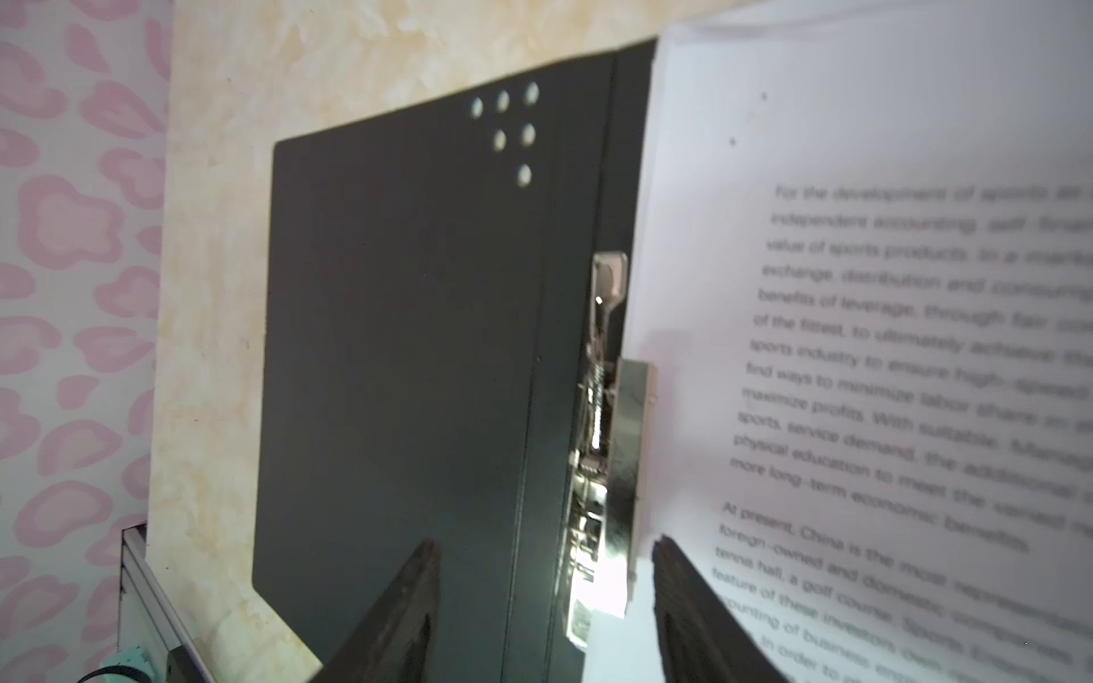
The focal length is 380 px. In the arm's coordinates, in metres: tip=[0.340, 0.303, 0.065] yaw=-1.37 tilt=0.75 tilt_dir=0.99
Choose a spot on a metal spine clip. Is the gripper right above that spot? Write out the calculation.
Metal spine clip: at (598, 577)
Going straight down, the gripper lands at: (610, 504)
Offset right in the picture ≈ -0.006 m
Offset up in the picture ≈ -0.026 m
Picture right, in the arm's axes = (cos(yaw), sin(yaw)) = (cos(-1.37), sin(-1.37)) = (0.199, -0.980)
Picture up, in the arm's axes = (-sin(yaw), cos(yaw)) = (0.980, 0.199)
Move = offset right * picture right + offset up * picture up = -0.006 * (0.199, -0.980) + (-0.026) * (0.980, 0.199) = (-0.027, 0.001) m
Target = tip + move = (0.340, 0.303) + (-0.027, 0.001) = (0.313, 0.304) m
Distance to move = sqrt((-0.027)^2 + 0.001^2) = 0.027 m
Lined up (within 0.02 m)? 0.027 >= 0.02, so no
